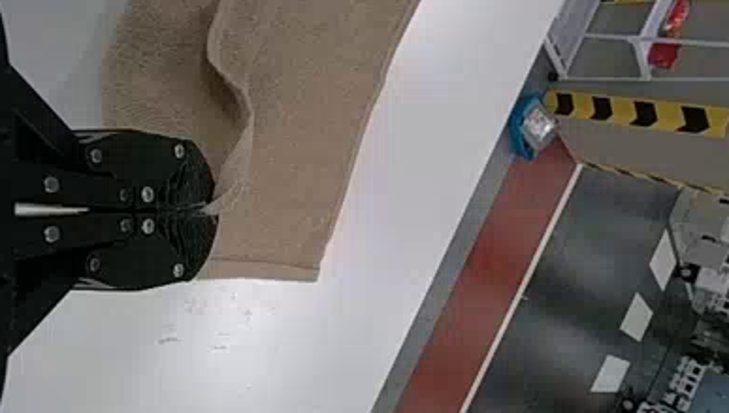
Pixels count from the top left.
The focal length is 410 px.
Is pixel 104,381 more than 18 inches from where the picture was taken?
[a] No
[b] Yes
[a]
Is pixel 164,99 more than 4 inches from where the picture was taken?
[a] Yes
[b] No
[a]
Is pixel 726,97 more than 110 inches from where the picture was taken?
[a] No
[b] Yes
[a]
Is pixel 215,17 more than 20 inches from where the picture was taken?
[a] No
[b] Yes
[a]
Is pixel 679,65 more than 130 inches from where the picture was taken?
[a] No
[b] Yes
[a]
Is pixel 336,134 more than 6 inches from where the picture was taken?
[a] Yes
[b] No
[a]
